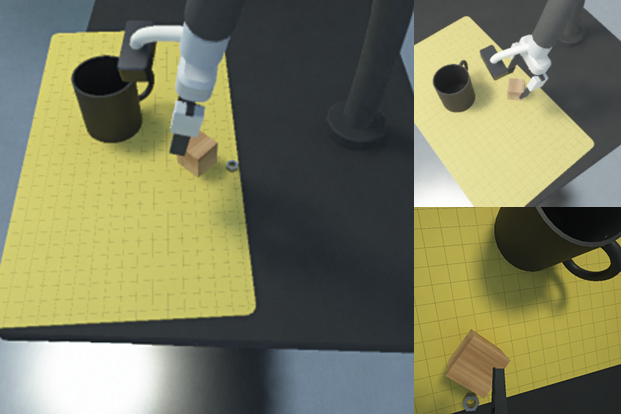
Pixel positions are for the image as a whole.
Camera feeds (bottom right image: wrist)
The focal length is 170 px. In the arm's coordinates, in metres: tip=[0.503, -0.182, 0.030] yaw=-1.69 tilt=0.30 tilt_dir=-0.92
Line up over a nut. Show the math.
Nut: at (472, 405)
Going straight down, the gripper lands at: (447, 341)
Gap right in the picture ≈ 0.027 m
Gap up in the picture ≈ -0.073 m
Picture right, in the arm's axes = (cos(yaw), sin(yaw)) = (cos(-1.69), sin(-1.69)) = (-0.119, -0.993)
Picture up, in the arm's axes = (-sin(yaw), cos(yaw)) = (0.993, -0.119)
Move = gap right * picture right + gap up * picture up = 0.027 * (-0.119, -0.993) + (-0.073) * (0.993, -0.119) = (-0.076, -0.018) m
New position = tip + move = (0.503, -0.182) + (-0.076, -0.018) = (0.427, -0.200) m
Length of the move = sqrt((-0.076)^2 + (-0.018)^2) = 0.078 m
Lined up to begin with (within 0.02 m)? 0.078 >= 0.02, so no
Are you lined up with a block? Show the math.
Block: at (475, 363)
Going straight down, the gripper lands at: (447, 341)
Gap right in the picture ≈ 0.028 m
Gap up in the picture ≈ -0.013 m
Picture right, in the arm's axes = (cos(yaw), sin(yaw)) = (cos(-1.69), sin(-1.69)) = (-0.119, -0.993)
Picture up, in the arm's axes = (-sin(yaw), cos(yaw)) = (0.993, -0.119)
Move = gap right * picture right + gap up * picture up = 0.028 * (-0.119, -0.993) + (-0.013) * (0.993, -0.119) = (-0.016, -0.026) m
New position = tip + move = (0.503, -0.182) + (-0.016, -0.026) = (0.487, -0.208) m
Length of the move = sqrt((-0.016)^2 + (-0.026)^2) = 0.031 m
Lined up (within 0.02 m)? 0.031 >= 0.02, so no
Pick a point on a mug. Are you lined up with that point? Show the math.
Mug: at (551, 246)
Going straight down, the gripper lands at: (447, 341)
Gap right in the picture ≈ 0.079 m
Gap up in the picture ≈ 0.082 m
Picture right, in the arm's axes = (cos(yaw), sin(yaw)) = (cos(-1.69), sin(-1.69)) = (-0.119, -0.993)
Picture up, in the arm's axes = (-sin(yaw), cos(yaw)) = (0.993, -0.119)
Move = gap right * picture right + gap up * picture up = 0.079 * (-0.119, -0.993) + 0.082 * (0.993, -0.119) = (0.072, -0.088) m
New position = tip + move = (0.503, -0.182) + (0.072, -0.088) = (0.575, -0.270) m
Length of the move = sqrt(0.072^2 + (-0.088)^2) = 0.114 m
Lined up (within 0.02 m)? 0.114 >= 0.02, so no
